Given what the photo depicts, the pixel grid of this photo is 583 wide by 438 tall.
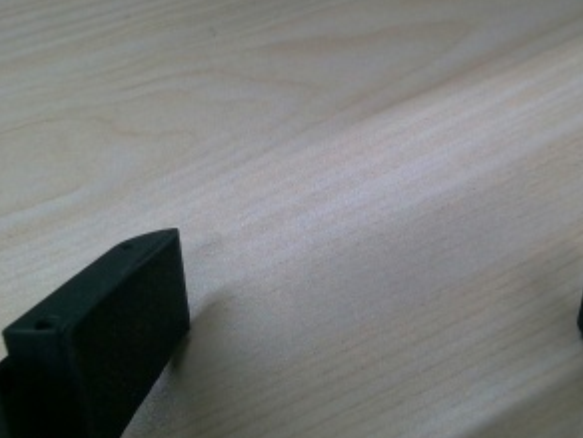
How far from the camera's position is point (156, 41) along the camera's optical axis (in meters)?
0.206

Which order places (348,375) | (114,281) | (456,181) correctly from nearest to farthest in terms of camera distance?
(114,281) < (348,375) < (456,181)

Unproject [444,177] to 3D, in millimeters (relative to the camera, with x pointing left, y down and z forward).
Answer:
(-56, -15, 152)

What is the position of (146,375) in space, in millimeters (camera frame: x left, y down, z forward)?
(28, 30, 88)

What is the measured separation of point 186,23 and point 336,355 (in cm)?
16.7

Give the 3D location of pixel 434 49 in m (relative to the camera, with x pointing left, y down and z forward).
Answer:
(-0.063, -0.075, 0.185)

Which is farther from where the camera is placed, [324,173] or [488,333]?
[324,173]

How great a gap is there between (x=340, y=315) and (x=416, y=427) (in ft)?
0.124

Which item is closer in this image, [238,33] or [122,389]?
[122,389]

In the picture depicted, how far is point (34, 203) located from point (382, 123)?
13.1 centimetres

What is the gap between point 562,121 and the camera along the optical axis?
15.8 centimetres

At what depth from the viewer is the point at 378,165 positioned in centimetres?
15.8

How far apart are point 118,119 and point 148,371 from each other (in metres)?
0.125

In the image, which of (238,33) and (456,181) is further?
(238,33)

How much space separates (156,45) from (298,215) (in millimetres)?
112

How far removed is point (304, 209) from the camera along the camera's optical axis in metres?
0.153

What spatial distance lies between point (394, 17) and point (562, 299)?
144 mm

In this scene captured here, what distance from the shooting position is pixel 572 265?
0.427 feet

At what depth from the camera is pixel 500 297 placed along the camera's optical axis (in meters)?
0.128

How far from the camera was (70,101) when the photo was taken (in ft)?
0.630

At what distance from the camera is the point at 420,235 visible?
0.467ft

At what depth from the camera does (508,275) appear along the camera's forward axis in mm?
132

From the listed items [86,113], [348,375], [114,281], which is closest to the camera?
[114,281]
